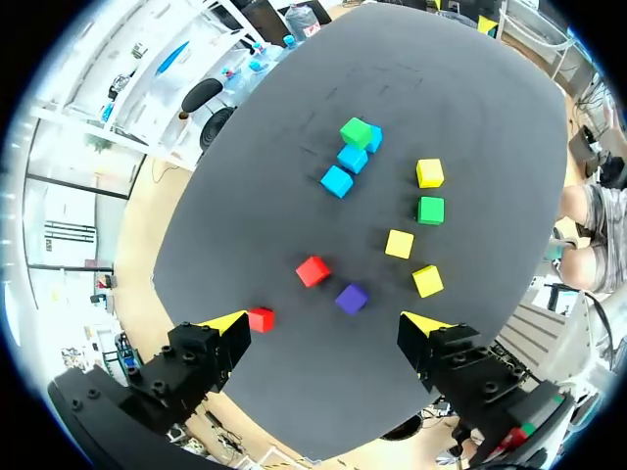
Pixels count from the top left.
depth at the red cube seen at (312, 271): 27.0 centimeters
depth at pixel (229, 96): 101.1 centimeters
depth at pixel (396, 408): 23.7 centimeters
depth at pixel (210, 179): 39.2 centimeters
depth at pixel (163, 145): 108.4 centimeters
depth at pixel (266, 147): 34.8 centimeters
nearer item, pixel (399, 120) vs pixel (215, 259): pixel (399, 120)
